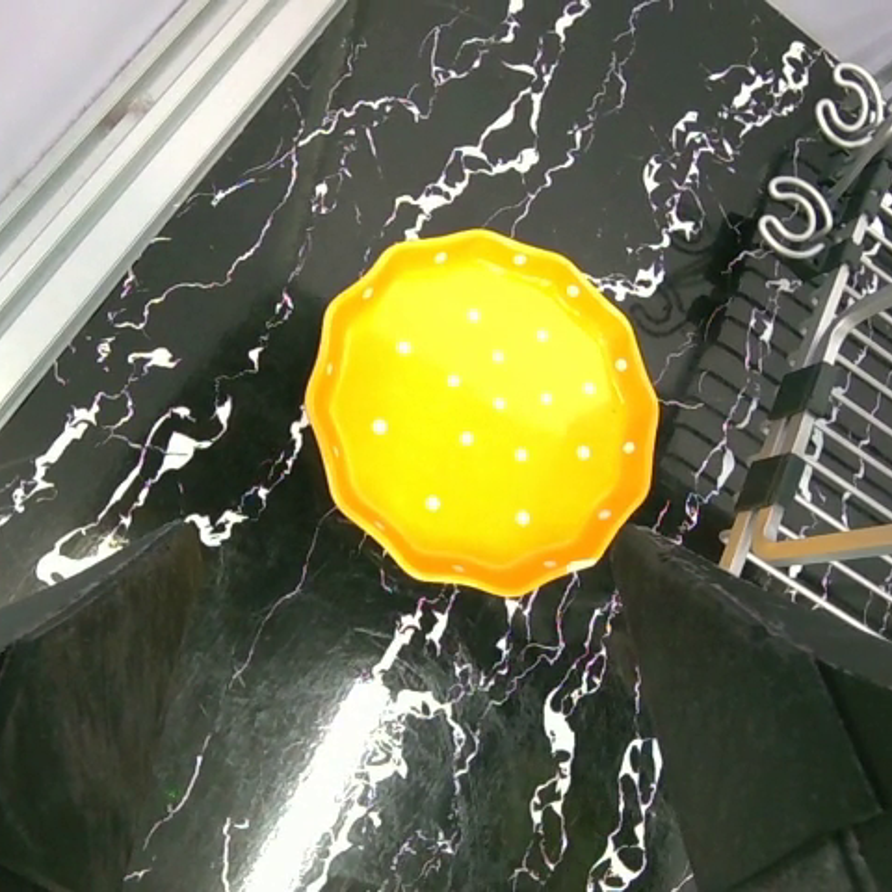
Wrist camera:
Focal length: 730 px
**Question:** How far does the orange white-dotted plate near <482, 404> sit from the gripper fingertips? Tell me briefly.
**Answer:** roughly 9.9 in

